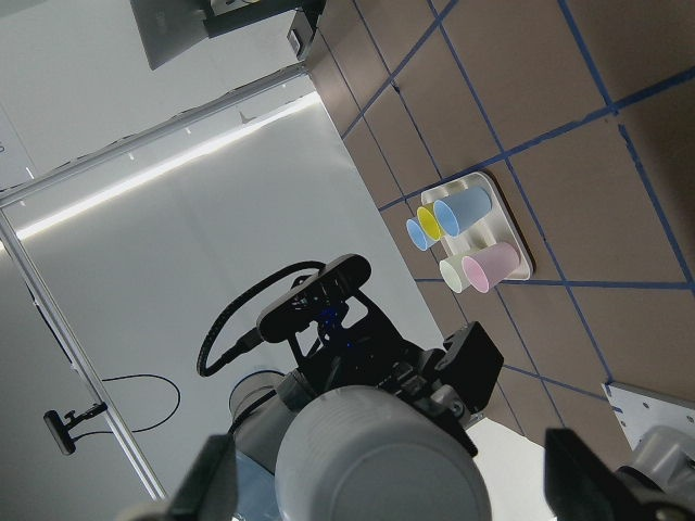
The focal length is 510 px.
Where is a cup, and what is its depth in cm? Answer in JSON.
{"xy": [485, 266], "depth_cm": 90.0}
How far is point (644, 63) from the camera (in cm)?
52.2
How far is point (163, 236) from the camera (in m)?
2.219
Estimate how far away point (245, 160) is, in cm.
227.8
